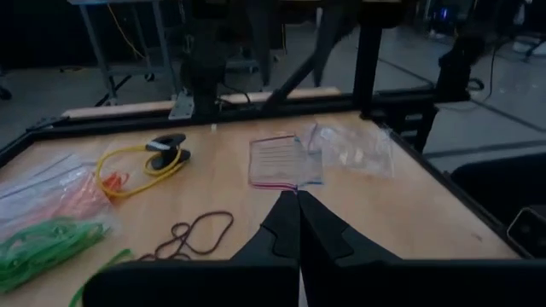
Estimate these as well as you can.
[request] Estimate the camera's range to the spot at pixel (325,124). Use cm. Round it. Reply in plain English.
[reply] Along the camera's viewing axis, the spot at pixel (325,124) is 59 cm out.
[request] What's the straight distance from the spot at pixel (155,167) over to the spot at pixel (421,239), in cm? Round it. Reply in plain English.
[reply] The straight-line distance between the spot at pixel (155,167) and the spot at pixel (421,239) is 40 cm.
[request] Estimate the camera's range to the spot at pixel (155,167). Use cm. Round it. Reply in plain English.
[reply] Looking through the camera, the spot at pixel (155,167) is about 46 cm away.
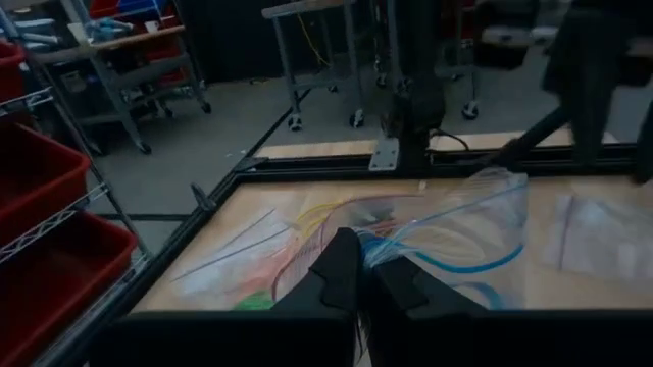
[request] Estimate the camera's range to the spot at pixel (300,53). Use cm. Round it. Reply in plain English.
[reply] Along the camera's viewing axis, the spot at pixel (300,53) is 381 cm out.
[request] What's the straight distance from the spot at pixel (191,40) over to the spot at pixel (90,21), in cm? Round it. Reply in plain English.
[reply] The straight-line distance between the spot at pixel (191,40) and the spot at pixel (90,21) is 103 cm.
[request] Estimate the camera's range to the spot at pixel (27,269). Use cm. Round it. Reply in plain English.
[reply] Looking through the camera, the spot at pixel (27,269) is about 105 cm away.
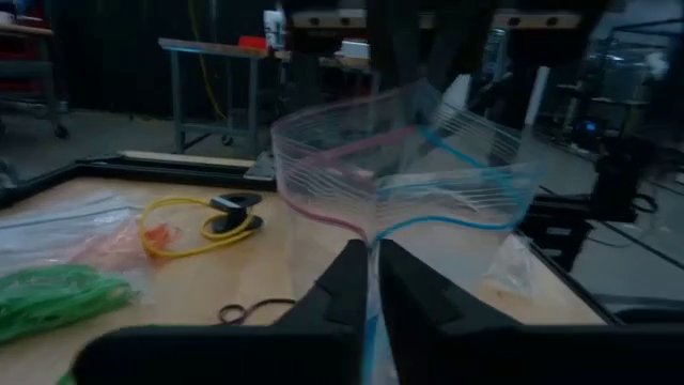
[request] Estimate the camera's range to the spot at pixel (46,145). Use cm. Round it. Reply in plain English.
[reply] Along the camera's viewing axis, the spot at pixel (46,145) is 309 cm out.
[request] What's the straight distance from the spot at pixel (578,155) over to the spot at pixel (203,131), in cm? Round it. Reply in plain English.
[reply] The straight-line distance between the spot at pixel (578,155) and the spot at pixel (203,131) is 425 cm.
[request] Estimate the camera's range to the spot at pixel (203,131). Use cm. Round it. Reply in plain English.
[reply] Looking through the camera, the spot at pixel (203,131) is about 333 cm away.
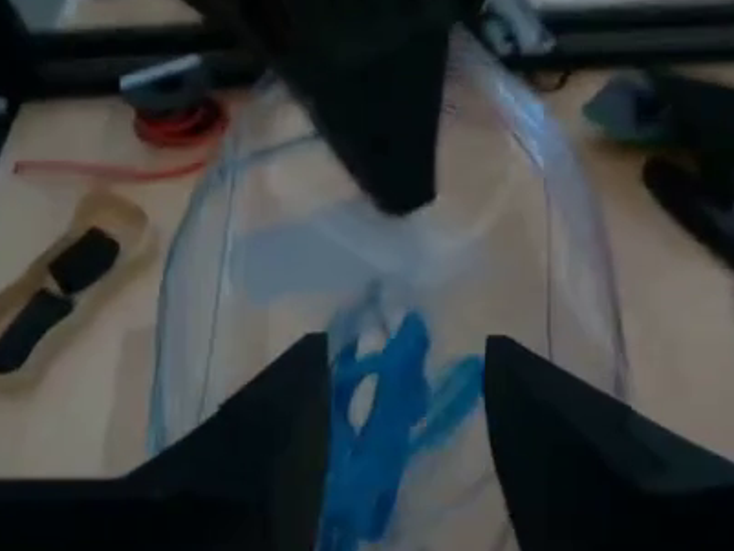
[request] Estimate the camera's range to the spot at pixel (601,162). Use cm. Round it. Reply in plain English.
[reply] Along the camera's viewing axis, the spot at pixel (601,162) is 44 cm out.
[request] What's the straight distance from the spot at pixel (601,162) over to the spot at pixel (604,8), in cm? Round it. Reply in plain English.
[reply] The straight-line distance between the spot at pixel (601,162) and the spot at pixel (604,8) is 20 cm.
[request] Estimate the camera's range to the spot at pixel (604,8). Use cm. Round it. Reply in plain English.
[reply] Looking through the camera, the spot at pixel (604,8) is about 55 cm away.
